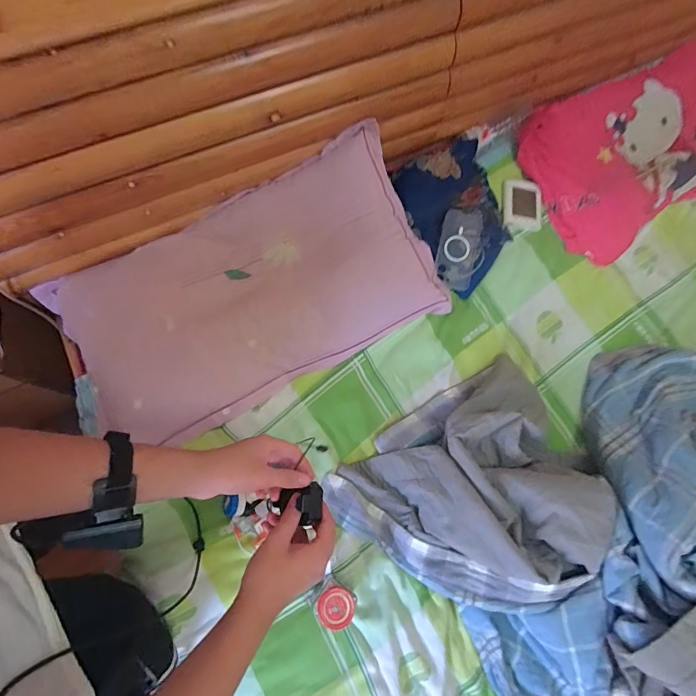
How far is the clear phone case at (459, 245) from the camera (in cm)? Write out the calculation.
Edge pixels: (464, 209), (454, 292)
Actual size: about 18.2 cm
Size in the image = sqrt((464 - 454)^2 + (292 - 209)^2) = 84 px
Focal length: about 400 px
Depth = focal length * actual size / size in the image = 400 * 18.2 / 84 = 86.7 cm
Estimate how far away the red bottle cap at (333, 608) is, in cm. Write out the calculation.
Edge pixels: (335, 584), (335, 631)
Actual size: about 7.6 cm
Size in the image = 631 - 584 = 47 px
Depth = focal length * actual size / size in the image = 400 * 7.6 / 47 = 64.7 cm
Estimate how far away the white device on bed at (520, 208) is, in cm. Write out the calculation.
Edge pixels: (522, 179), (522, 231)
Actual size: about 11.9 cm
Size in the image = 231 - 179 = 52 px
Depth = focal length * actual size / size in the image = 400 * 11.9 / 52 = 91.5 cm
